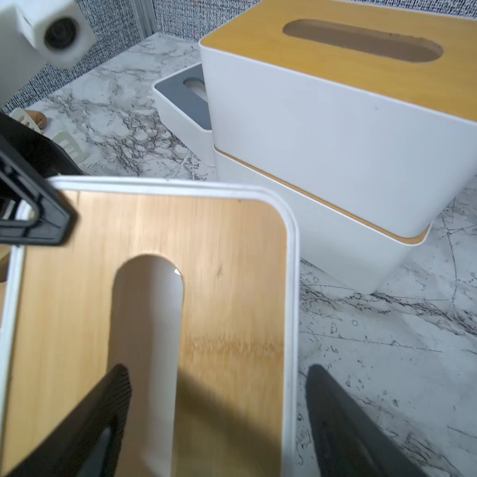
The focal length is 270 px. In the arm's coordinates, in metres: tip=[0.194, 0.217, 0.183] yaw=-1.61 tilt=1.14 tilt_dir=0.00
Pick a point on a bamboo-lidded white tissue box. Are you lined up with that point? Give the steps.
Bamboo-lidded white tissue box: at (219, 248)
Spot straight below the gripper: (222, 386)
Offset right in the image ~ 0.000 m
Offset up in the image ~ 0.041 m
Image right, in the arm's axes = (cos(yaw), sin(yaw)) = (cos(-1.61), sin(-1.61)) = (-0.039, -0.999)
Image up, in the arm's axes = (-sin(yaw), cos(yaw)) = (0.999, -0.039)
Move = offset right * image right + offset up * image up = 0.000 * (-0.039, -0.999) + 0.041 * (0.999, -0.039) = (0.041, -0.002) m
Target = tip + move = (0.194, 0.217) + (0.041, -0.002) = (0.235, 0.215) m
Distance to move = sqrt(0.041**2 + (-0.002)**2) = 0.041 m
Lined up (within 0.02 m)? 0.041 >= 0.02, so no
